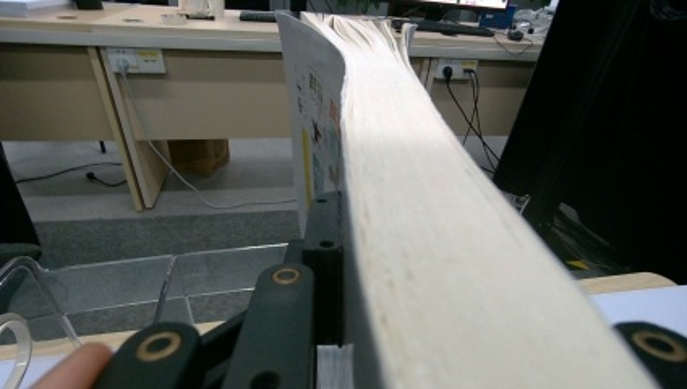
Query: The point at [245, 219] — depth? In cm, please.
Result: 152.1 centimeters.
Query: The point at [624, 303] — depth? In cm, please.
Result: 38.9 centimeters.
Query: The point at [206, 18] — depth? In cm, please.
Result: 135.9 centimeters.
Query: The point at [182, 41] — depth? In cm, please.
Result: 117.5 centimeters.
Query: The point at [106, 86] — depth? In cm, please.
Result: 122.0 centimeters.
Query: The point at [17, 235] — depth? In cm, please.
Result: 105.7 centimeters.
